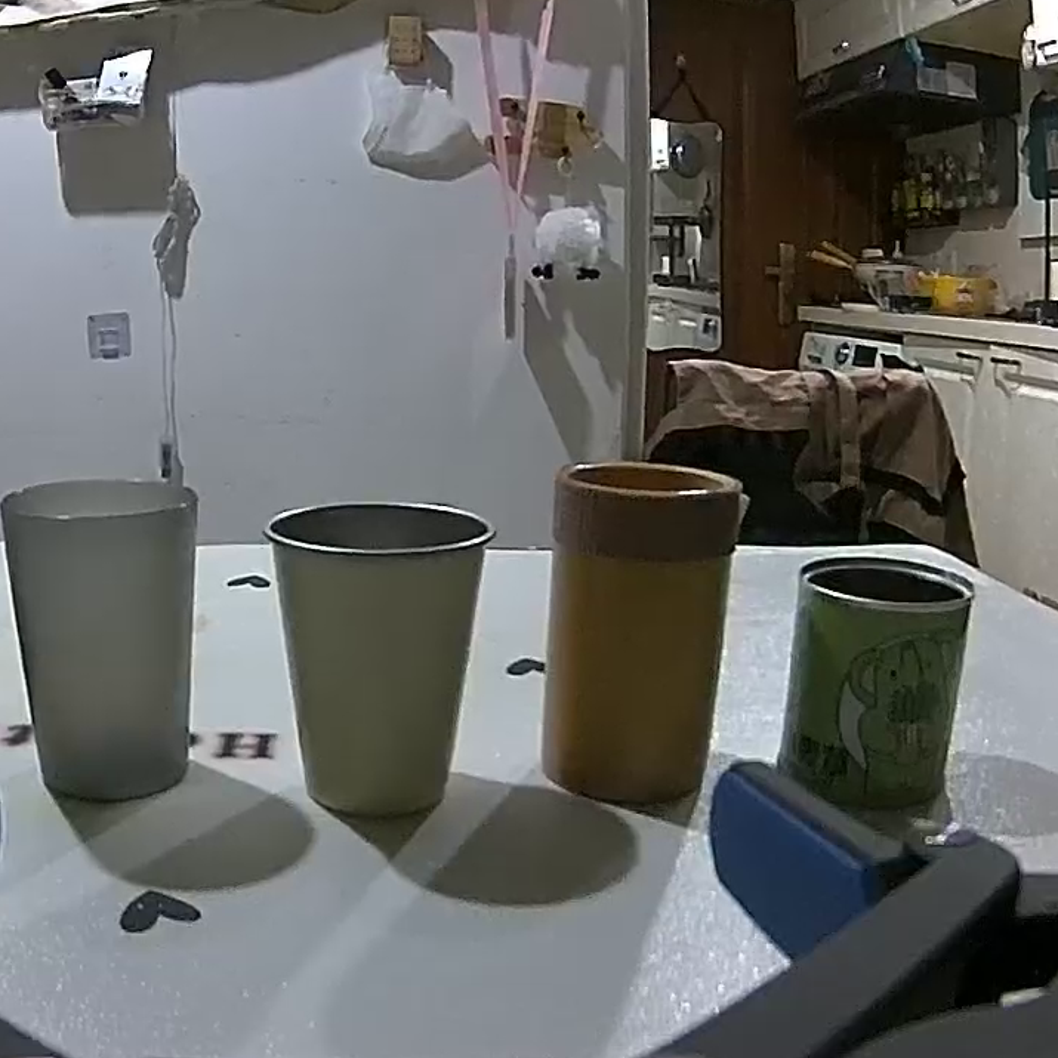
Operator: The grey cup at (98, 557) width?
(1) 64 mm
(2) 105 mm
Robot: 1
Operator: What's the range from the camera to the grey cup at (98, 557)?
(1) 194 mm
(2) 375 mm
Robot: 2
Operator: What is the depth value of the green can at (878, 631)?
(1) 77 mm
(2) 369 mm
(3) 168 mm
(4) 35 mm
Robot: 2
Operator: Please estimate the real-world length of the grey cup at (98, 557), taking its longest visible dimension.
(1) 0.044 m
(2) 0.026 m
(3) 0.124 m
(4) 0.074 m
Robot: 3
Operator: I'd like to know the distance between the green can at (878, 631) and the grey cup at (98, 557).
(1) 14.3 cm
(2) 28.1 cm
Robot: 2
